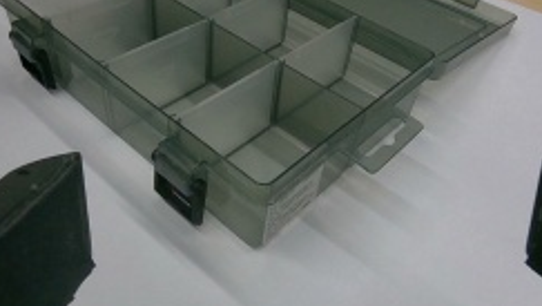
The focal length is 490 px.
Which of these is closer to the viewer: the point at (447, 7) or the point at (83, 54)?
point at (83, 54)

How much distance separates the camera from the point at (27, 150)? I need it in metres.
0.225

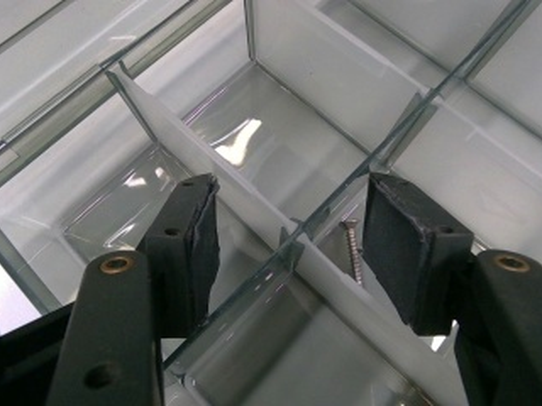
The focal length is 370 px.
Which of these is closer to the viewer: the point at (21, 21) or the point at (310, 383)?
point at (310, 383)

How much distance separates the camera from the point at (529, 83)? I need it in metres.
0.121

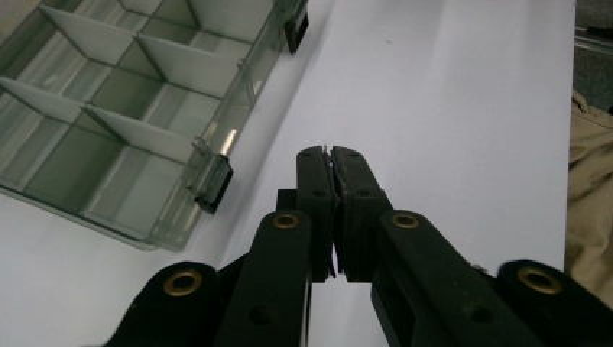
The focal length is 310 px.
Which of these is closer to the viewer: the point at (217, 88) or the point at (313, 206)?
point at (313, 206)

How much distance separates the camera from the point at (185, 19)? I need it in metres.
0.203

